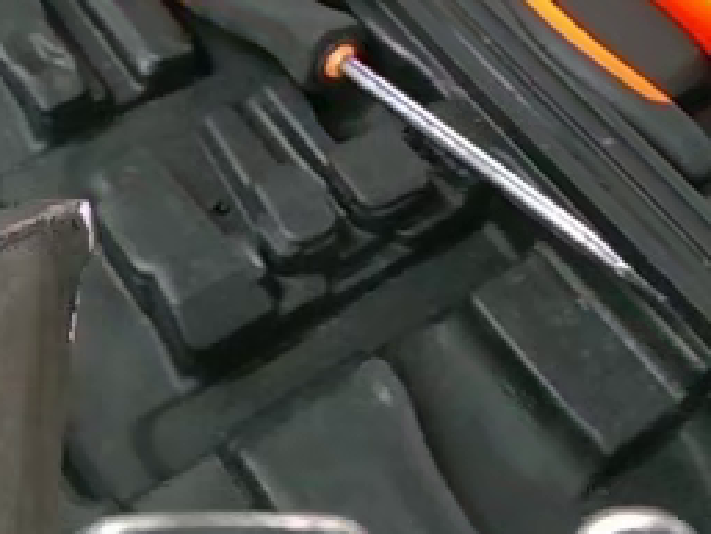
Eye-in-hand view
**Question:** From the camera, how far is the surface at (510, 433)? A rough figure will do.
**Answer:** Approximately 222 mm.

**Question:** need distance the surface at (438, 322) to the surface at (521, 482)
A rough figure will do.
**Answer:** Approximately 38 mm.

**Question:** Which is at less depth: the surface at (26, 482) or the surface at (247, 294)?
**Answer:** The surface at (26, 482).

**Question:** Tell me if the surface at (643, 493) is nearer to the camera than 100 mm.
**Answer:** No.

